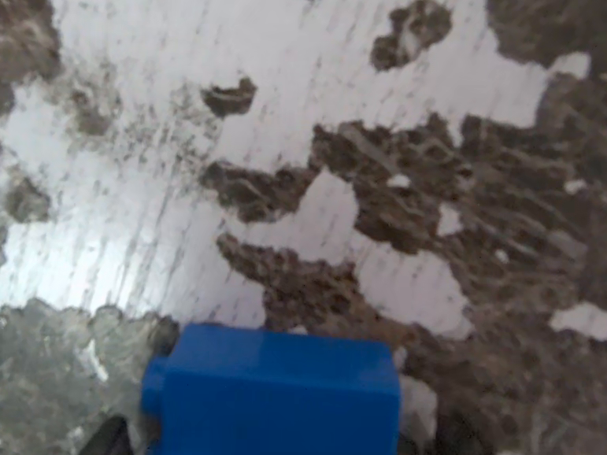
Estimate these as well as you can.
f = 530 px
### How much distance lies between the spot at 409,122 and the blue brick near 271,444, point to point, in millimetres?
Roughly 56 millimetres.

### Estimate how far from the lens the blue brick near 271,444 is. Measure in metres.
Roughly 0.093 metres.

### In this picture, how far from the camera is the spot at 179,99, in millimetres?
Roughly 92 millimetres.

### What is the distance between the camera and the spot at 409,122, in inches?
Roughly 3.7 inches.

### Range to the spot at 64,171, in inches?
Roughly 3.8 inches.

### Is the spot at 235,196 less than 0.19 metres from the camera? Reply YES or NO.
YES.

